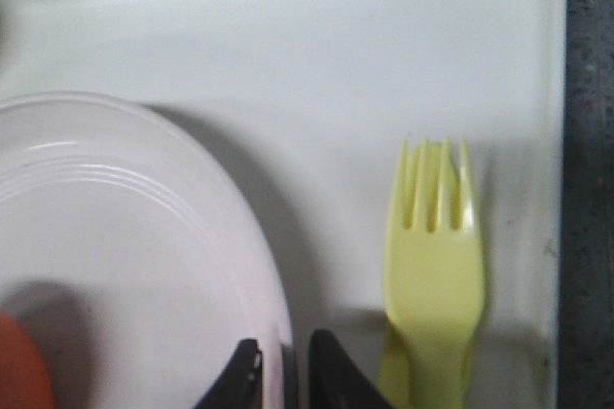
Q1. Given the gripper's current pointing direction, how far ahead of the fingertips is the pale yellow plastic fork seen at (431, 298)? Answer in a sentence.
A1. The forward distance from the fingertips along the gripper's pointing direction to the pale yellow plastic fork seen at (431, 298) is 1.5 cm.

Q2. I need to center on the pale yellow plastic fork seen at (431, 298). Shift left or right? Answer in a sentence.
A2. The pale yellow plastic fork seen at (431, 298) is positioned to the gripper's right.

Q3. From the gripper's perspective, how far above or below its aim is the pale yellow plastic fork seen at (431, 298)? Answer in a sentence.
A3. In the wrist camera image, the vertical offset of the pale yellow plastic fork seen at (431, 298) from the gripper's pointing line is 1.2 cm up.

